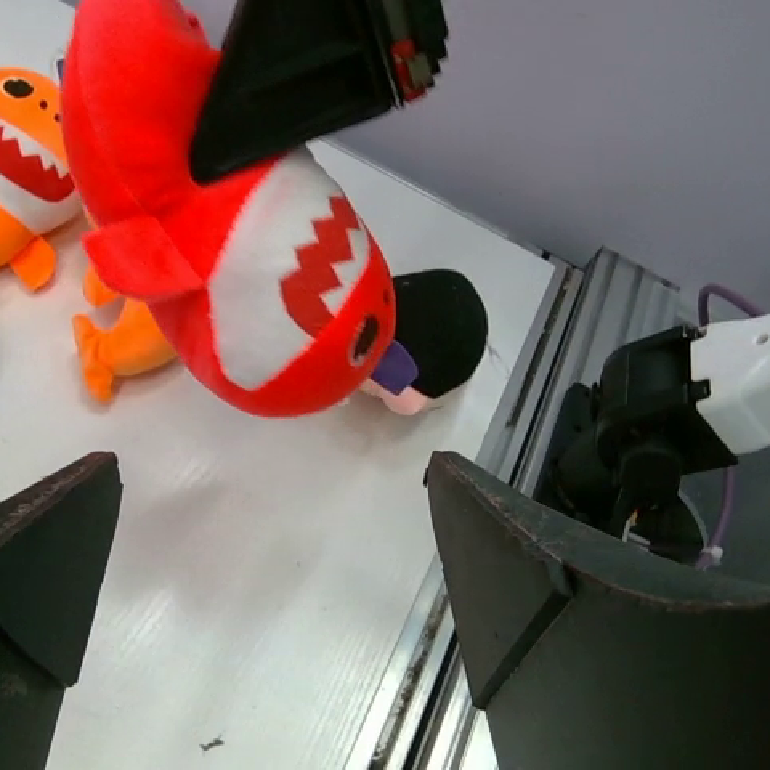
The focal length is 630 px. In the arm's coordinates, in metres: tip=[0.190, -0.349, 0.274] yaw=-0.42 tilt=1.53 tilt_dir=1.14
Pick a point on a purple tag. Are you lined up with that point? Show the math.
Purple tag: pixel (395, 372)
Spot straight below the gripper: (194, 689)
Error right in the image ≈ 0.080 m
Error up in the image ≈ 0.122 m
Image right, in the arm's axes = (cos(yaw), sin(yaw)) = (cos(-0.42), sin(-0.42)) = (0.913, -0.408)
Image up, in the arm's axes = (-sin(yaw), cos(yaw)) = (0.408, 0.913)
Move = error right · image right + error up · image up = 0.080 · (0.913, -0.408) + 0.122 · (0.408, 0.913) = (0.123, 0.079) m
Target = tip + move = (0.190, -0.349) + (0.123, 0.079) = (0.313, -0.270) m
Distance to move = √(0.123² + 0.079²) = 0.146 m
Lined up (within 0.02 m)? 0.146 ≥ 0.02, so no
